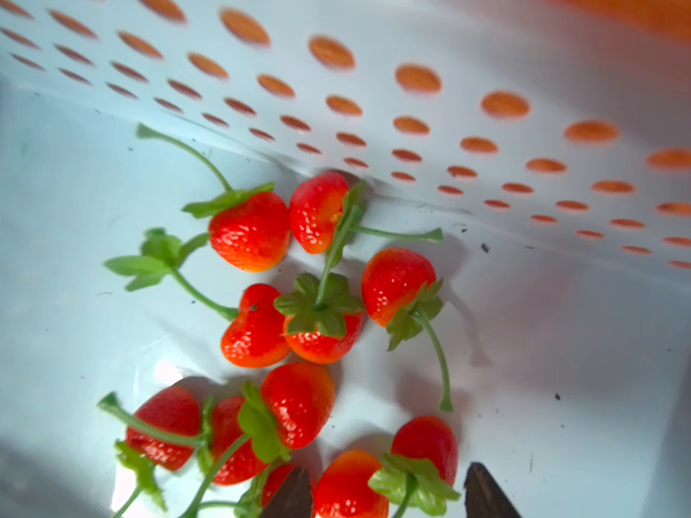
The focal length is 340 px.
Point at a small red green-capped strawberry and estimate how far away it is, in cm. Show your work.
Position in the image: (347, 504)
Endpoints: (322, 475), (388, 506)
Size in pixels = √((388 - 322)² + (506 - 475)²) = 73 px
True size ≈ 2.5 cm
Depth = focal length × true size / size in pixels = 340 × 2.5 / 73 = 11.6 cm
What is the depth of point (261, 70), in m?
0.068
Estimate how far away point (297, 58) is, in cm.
6.1
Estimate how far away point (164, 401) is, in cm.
11.9
